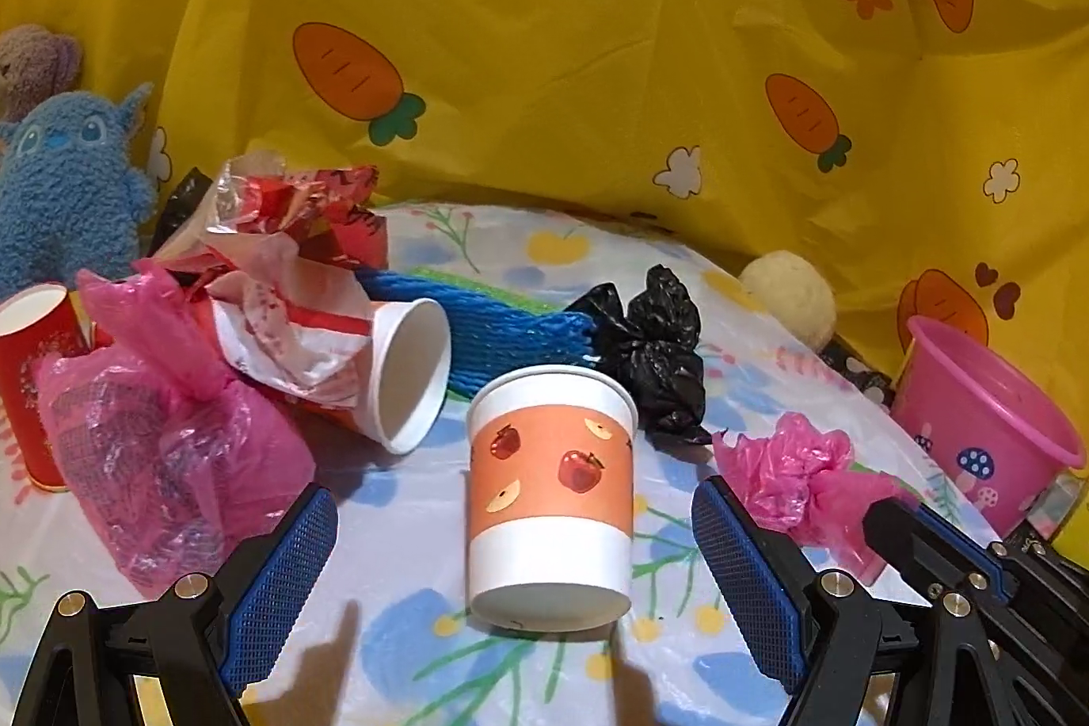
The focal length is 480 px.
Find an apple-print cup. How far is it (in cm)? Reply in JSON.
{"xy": [551, 496], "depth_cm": 14.3}
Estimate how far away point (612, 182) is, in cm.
46.8
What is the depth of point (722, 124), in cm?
47.0
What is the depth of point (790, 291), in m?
0.482
